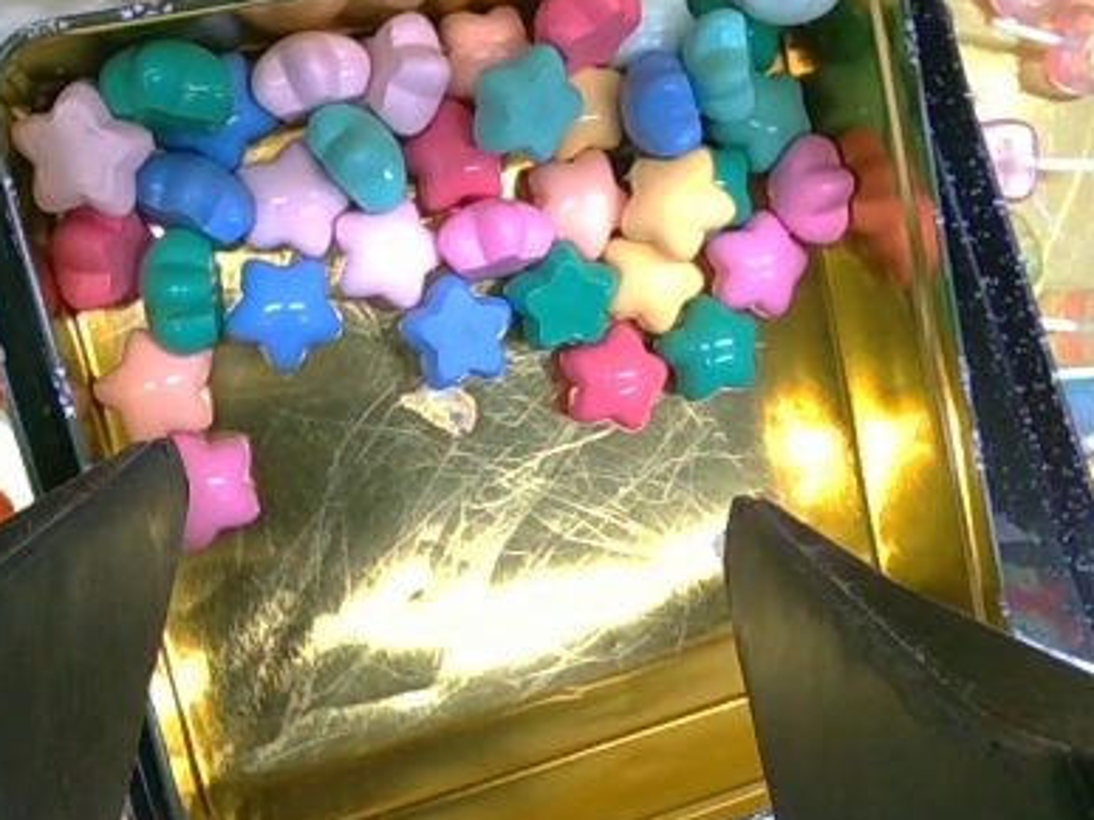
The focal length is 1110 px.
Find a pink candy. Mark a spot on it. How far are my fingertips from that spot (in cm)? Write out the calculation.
Where the fingertips would meet: pixel (443, 529), depth ≈ 14.9 cm
Pink candy: pixel (498, 236), depth ≈ 22.7 cm
Forward = object depth - fingertip depth = 22.7 - 14.9 = 7.8 cm
Right of the fingertips ≈ 0.8 cm
Down from the fingertips ≈ -5.0 cm
Distance = sqrt(forward^2 + right^2 + down^2) = sqrt(7.8^2 + 0.8^2 + (-5.0)^2) = 9.3 cm
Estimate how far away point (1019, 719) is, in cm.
7.8
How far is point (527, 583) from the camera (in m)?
0.254
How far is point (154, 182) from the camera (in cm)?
21.1
